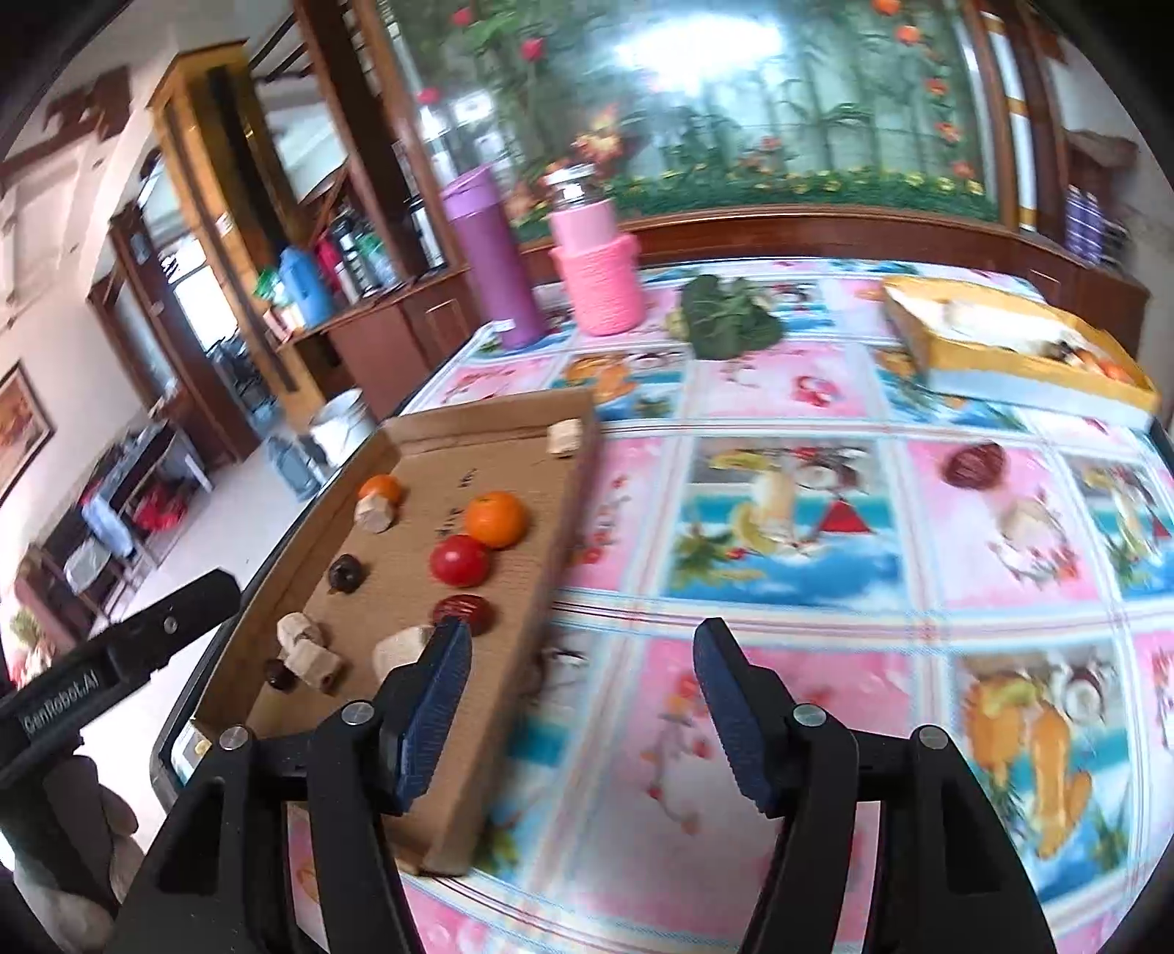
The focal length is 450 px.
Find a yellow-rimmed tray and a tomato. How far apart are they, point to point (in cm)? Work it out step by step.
Yellow-rimmed tray: pixel (947, 365), depth ≈ 23.5 cm
Tomato: pixel (458, 561), depth ≈ 23.5 cm
Difference across the image ≈ 35.8 cm
Depth difference = 23.5 - 23.5 = 0.0 cm
Straight-line distance = sqrt(difference across the image^2 + depth difference^2) = sqrt(35.8^2 + 0.0^2) = 35.8 cm
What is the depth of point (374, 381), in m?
1.600
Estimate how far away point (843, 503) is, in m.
0.221
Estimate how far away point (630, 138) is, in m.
0.961
